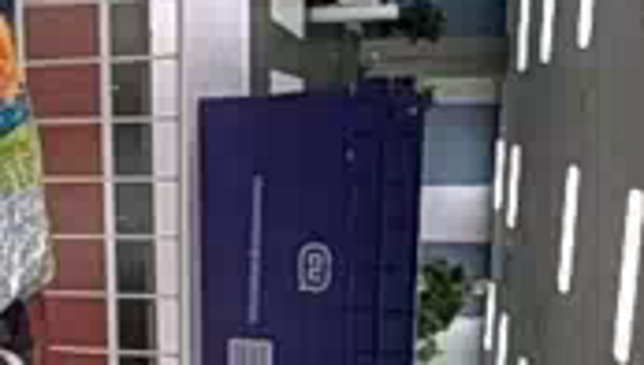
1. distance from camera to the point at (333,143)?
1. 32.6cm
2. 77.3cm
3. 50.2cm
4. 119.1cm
4. 119.1cm
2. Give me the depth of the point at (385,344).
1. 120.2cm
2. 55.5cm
1. 120.2cm
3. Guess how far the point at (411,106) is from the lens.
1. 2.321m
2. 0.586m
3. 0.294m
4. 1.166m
4. 1.166m
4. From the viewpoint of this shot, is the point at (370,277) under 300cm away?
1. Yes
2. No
1. Yes
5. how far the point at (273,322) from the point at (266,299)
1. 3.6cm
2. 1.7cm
1. 3.6cm
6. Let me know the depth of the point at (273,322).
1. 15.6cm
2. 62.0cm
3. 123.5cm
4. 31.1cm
3. 123.5cm
